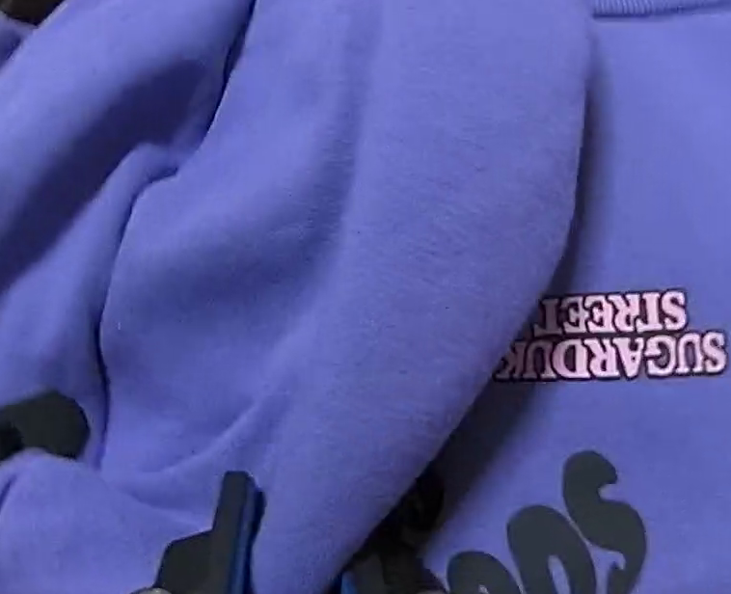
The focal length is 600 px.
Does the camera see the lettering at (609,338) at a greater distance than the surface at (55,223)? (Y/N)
N
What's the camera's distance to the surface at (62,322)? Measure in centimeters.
14.4 cm
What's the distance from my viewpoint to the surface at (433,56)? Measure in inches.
4.1 in
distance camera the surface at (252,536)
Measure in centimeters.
9.4 cm
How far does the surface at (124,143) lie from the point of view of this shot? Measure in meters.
0.162 m
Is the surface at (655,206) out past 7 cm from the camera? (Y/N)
Y
